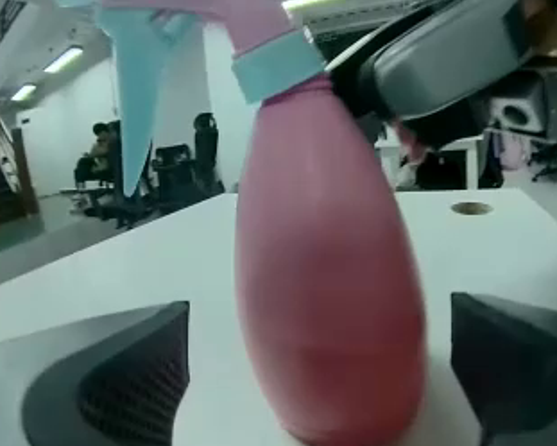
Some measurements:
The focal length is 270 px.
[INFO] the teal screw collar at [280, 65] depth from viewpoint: 7 cm.
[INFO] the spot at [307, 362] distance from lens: 8 cm.
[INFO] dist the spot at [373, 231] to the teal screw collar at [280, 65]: 6 cm.
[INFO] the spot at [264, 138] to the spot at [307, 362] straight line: 7 cm.
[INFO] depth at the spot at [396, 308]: 7 cm.
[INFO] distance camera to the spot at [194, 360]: 19 cm.
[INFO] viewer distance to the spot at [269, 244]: 8 cm.
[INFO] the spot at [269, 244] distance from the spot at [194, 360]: 16 cm.
